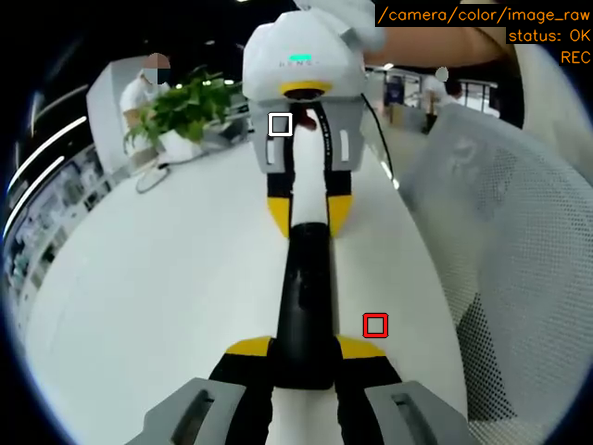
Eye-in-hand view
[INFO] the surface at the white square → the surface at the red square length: 16.9 centimetres
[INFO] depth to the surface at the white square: 13.5 centimetres
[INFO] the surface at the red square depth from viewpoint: 12.8 centimetres
